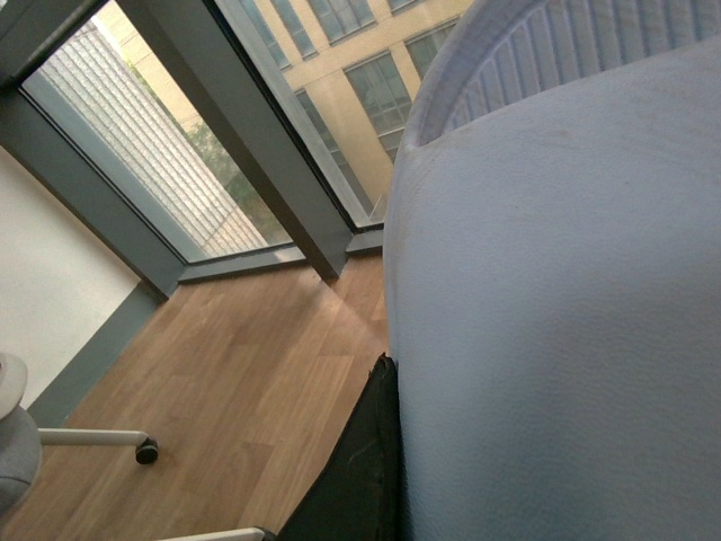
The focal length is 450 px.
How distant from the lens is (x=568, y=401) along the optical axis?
0.06 metres

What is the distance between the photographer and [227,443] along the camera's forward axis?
103.5 centimetres

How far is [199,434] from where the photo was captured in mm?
1107

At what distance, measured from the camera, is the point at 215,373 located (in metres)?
1.28

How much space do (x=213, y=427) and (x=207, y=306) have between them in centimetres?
63.6

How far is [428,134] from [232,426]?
109.3cm

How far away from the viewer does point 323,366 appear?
41.59 inches

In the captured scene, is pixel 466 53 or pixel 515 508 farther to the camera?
pixel 466 53

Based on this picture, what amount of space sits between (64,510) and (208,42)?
1.22 meters

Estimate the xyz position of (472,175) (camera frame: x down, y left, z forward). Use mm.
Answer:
(-18, -20, 79)

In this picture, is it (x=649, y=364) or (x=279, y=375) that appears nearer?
(x=649, y=364)

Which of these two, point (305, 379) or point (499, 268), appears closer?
point (499, 268)

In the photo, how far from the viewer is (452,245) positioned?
7.5 cm

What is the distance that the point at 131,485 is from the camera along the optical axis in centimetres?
109.9

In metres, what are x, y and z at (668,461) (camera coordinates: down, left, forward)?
(0.026, -0.044, 0.063)

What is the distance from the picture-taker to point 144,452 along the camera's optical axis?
3.636 ft

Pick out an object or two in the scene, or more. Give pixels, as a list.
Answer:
- pale slide [563, 317]
